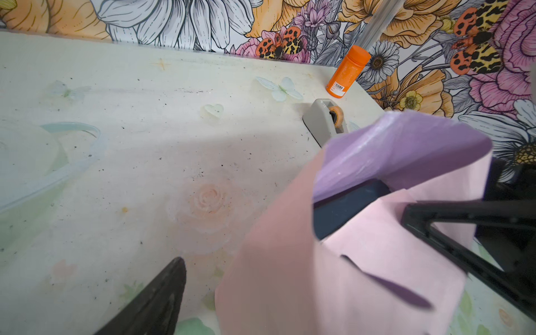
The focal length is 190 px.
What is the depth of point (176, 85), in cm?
33.5
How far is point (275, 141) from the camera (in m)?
0.335
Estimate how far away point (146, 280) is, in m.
0.173
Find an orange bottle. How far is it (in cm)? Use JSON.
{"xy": [356, 59], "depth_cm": 43.9}
